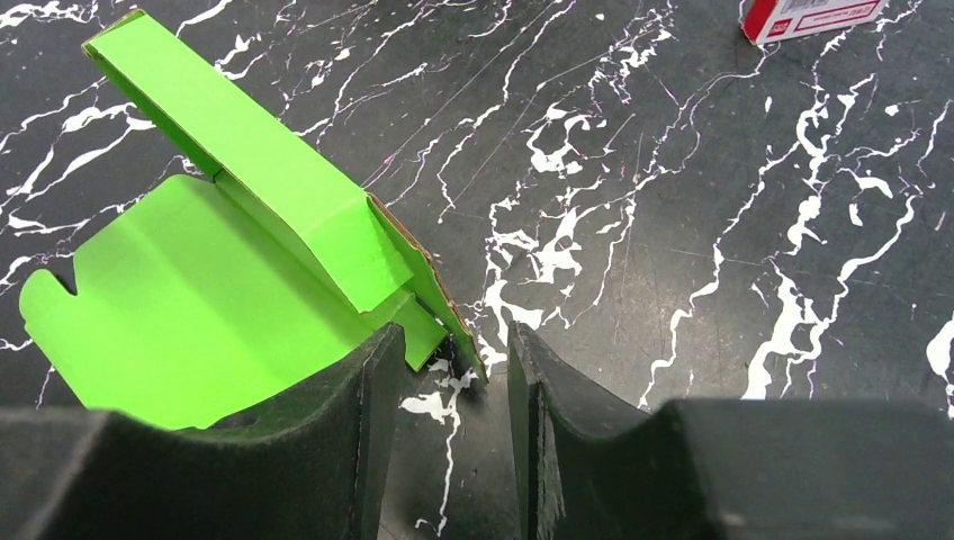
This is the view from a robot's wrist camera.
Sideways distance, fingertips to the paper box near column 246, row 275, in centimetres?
Close to 9.8 cm left.
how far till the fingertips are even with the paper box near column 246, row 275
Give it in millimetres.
It's 63 mm.
